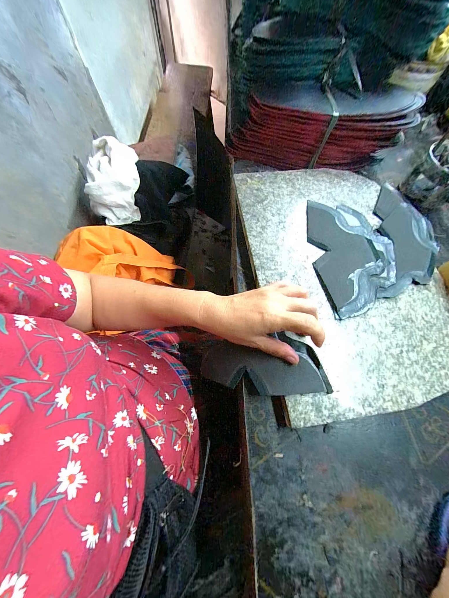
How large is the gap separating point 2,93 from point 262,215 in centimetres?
61.5

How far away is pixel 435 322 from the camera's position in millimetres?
278

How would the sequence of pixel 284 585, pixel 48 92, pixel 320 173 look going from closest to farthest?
pixel 284 585, pixel 320 173, pixel 48 92

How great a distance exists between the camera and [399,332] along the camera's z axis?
0.27 m

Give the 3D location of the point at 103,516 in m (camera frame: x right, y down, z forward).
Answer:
(-0.100, 0.179, 0.166)

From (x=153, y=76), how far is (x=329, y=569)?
7.929 ft

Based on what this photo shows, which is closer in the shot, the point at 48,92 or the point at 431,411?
the point at 431,411

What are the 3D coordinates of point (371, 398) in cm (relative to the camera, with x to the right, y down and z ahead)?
(17.0, 11.6, 23.8)

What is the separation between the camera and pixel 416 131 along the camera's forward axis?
1.584 ft

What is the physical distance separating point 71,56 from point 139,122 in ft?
1.91

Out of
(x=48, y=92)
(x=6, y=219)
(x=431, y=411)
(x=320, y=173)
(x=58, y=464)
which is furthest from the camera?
(x=48, y=92)

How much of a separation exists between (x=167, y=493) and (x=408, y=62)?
82.5 centimetres

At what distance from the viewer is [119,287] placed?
297 millimetres

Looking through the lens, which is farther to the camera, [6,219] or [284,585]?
[6,219]

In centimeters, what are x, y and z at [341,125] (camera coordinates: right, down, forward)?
(19.7, -29.3, 34.6)

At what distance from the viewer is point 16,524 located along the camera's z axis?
131mm

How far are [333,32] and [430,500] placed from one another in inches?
25.55

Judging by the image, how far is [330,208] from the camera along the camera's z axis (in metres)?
0.35

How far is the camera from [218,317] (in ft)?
0.78

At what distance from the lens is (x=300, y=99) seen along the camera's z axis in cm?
46.1

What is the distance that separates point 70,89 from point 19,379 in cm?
90.2

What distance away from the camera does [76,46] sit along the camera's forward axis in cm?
64.1

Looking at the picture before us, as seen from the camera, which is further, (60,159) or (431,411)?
(60,159)
